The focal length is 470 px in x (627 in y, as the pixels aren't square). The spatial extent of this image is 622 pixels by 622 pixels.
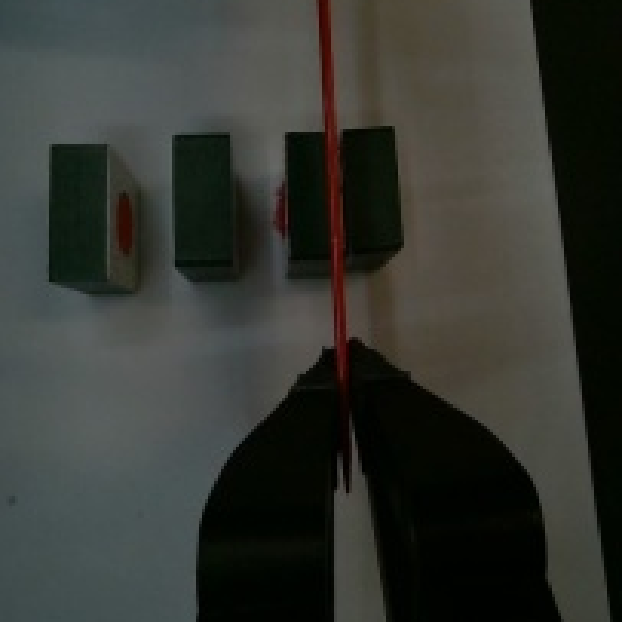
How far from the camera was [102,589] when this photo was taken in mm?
189

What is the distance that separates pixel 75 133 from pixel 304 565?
188 millimetres

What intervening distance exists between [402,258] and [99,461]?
0.139m

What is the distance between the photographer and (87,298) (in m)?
0.199

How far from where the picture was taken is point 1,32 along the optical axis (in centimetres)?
20.8

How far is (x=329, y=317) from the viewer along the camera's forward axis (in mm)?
200

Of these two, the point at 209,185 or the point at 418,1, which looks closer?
the point at 209,185

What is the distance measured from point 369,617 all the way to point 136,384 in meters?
0.118

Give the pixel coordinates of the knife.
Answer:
(326, 90)

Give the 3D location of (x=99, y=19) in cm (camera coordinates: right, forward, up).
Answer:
(-9.3, 20.9, 9.7)

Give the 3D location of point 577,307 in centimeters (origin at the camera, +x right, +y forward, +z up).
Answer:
(11.7, 20.2, 0.1)

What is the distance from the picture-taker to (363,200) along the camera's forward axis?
0.169 meters

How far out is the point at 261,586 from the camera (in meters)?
0.071

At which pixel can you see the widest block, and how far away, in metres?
[366, 203], 0.169 metres

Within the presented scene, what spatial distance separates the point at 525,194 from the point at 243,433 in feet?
0.477

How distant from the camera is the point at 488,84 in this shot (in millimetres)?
210

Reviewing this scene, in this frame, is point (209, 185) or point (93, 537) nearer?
point (209, 185)

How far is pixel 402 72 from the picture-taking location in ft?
0.689
